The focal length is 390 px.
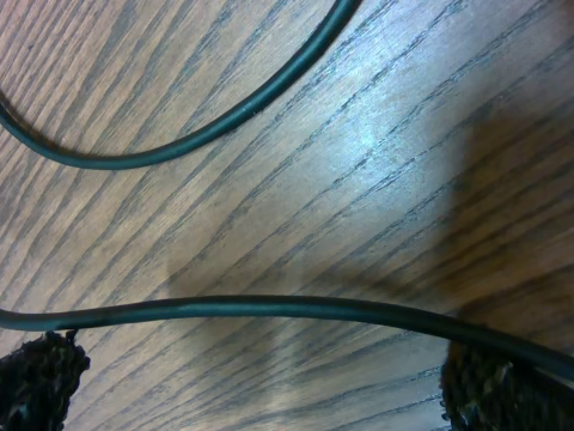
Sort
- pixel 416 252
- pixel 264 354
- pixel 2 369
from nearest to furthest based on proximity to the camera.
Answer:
1. pixel 2 369
2. pixel 416 252
3. pixel 264 354

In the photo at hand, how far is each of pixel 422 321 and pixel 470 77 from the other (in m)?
0.055

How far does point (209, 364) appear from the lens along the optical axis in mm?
126

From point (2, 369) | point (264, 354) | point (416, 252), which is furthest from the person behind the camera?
point (264, 354)

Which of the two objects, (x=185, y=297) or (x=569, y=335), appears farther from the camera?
(x=185, y=297)

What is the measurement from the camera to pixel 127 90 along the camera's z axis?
11.3 cm

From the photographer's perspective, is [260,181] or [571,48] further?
[260,181]

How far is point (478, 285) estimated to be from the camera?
0.297 ft

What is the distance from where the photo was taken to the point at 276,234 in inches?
4.18

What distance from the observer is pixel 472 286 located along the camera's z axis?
0.299 ft

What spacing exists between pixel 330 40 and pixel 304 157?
28 mm

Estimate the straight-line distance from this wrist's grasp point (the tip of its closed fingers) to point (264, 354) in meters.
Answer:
0.024

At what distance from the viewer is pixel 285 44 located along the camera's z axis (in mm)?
94

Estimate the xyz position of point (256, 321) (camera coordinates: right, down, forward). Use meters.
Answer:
(-0.009, 0.031, 0.115)

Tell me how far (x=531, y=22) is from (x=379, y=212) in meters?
0.048

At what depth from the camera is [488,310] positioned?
0.299 ft

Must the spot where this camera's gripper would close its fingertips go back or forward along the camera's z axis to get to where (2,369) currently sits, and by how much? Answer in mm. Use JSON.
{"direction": "back", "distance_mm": 26}

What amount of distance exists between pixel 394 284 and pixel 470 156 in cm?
3.5

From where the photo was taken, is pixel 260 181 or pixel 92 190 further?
pixel 92 190

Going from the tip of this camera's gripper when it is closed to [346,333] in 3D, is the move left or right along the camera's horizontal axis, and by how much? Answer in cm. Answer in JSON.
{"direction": "right", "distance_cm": 2.1}

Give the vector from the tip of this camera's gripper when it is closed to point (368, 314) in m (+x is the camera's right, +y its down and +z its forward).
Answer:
(0.025, -0.010, 0.001)

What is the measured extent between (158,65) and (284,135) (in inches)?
1.68

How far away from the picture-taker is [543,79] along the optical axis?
78 millimetres

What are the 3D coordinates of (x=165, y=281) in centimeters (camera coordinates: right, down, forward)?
(-4.0, 2.2, 12.5)

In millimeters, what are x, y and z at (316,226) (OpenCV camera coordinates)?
(7, 3, 102)

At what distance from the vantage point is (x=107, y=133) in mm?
120

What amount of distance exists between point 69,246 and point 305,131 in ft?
0.325
